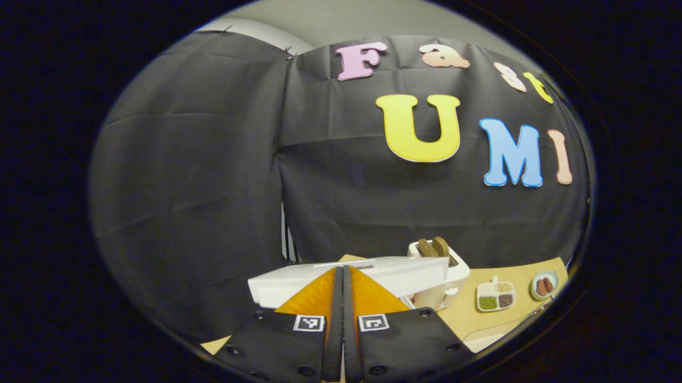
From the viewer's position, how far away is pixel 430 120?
549 millimetres

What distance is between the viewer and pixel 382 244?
69.1 cm

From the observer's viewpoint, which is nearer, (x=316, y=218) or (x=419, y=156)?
(x=419, y=156)

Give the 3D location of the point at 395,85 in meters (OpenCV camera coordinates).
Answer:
(0.240, -0.550, 0.584)

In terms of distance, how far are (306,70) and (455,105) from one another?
867mm

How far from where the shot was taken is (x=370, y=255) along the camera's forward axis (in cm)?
71.9

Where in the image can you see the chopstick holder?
(439, 277)

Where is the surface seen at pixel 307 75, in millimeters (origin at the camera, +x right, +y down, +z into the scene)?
(-201, -816, 770)

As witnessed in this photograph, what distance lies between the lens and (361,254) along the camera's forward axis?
73.6 centimetres

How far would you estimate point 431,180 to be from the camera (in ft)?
1.906

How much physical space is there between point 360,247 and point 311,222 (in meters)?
0.277

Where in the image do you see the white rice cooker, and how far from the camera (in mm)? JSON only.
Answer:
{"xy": [413, 275], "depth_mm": 144}

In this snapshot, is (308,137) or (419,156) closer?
(419,156)

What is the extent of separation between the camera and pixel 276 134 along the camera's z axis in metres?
0.820

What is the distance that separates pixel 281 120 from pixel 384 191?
722mm

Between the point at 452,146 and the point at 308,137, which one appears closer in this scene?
the point at 452,146

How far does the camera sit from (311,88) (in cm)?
76.2

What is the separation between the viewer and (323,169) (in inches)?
30.05

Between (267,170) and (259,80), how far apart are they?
60.5cm
